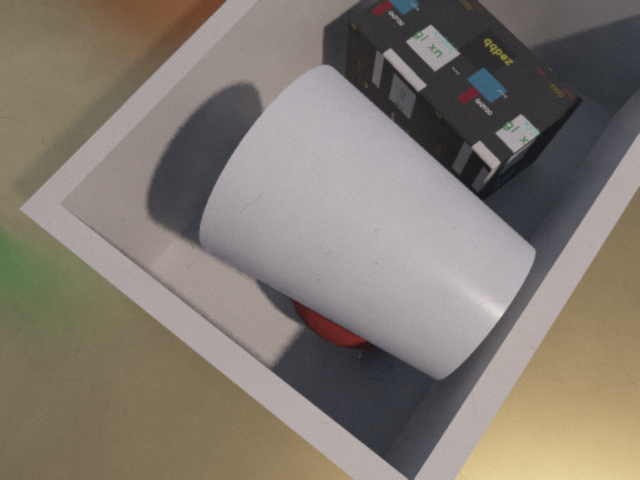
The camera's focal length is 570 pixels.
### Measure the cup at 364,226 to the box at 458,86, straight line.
around 149 mm

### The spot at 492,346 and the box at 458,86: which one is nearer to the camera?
the spot at 492,346

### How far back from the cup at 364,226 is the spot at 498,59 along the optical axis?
around 119 mm

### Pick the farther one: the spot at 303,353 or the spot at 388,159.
the spot at 303,353

